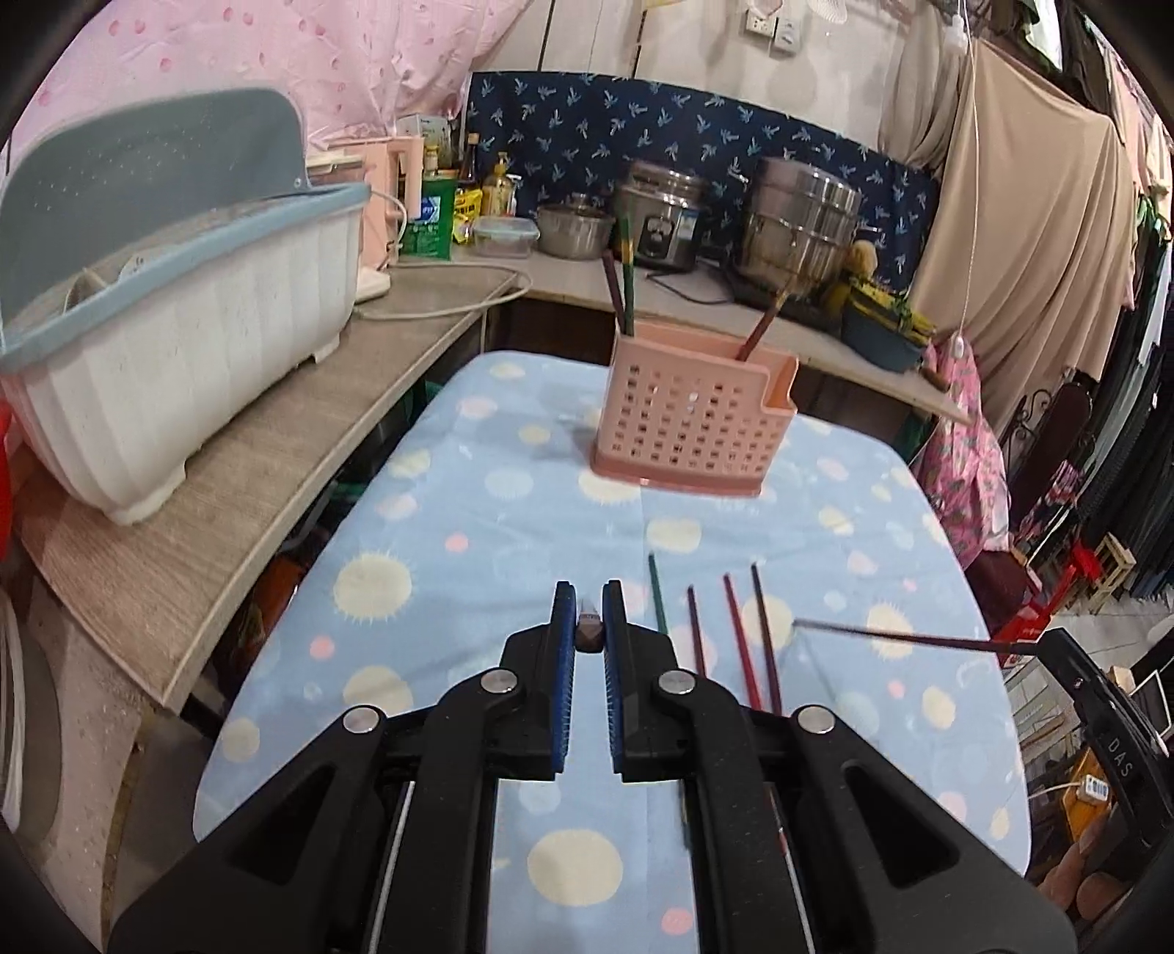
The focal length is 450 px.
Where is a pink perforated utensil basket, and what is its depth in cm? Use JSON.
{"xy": [690, 419], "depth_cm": 40.4}
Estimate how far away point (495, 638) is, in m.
0.299
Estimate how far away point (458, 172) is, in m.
1.004
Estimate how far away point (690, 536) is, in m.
0.404
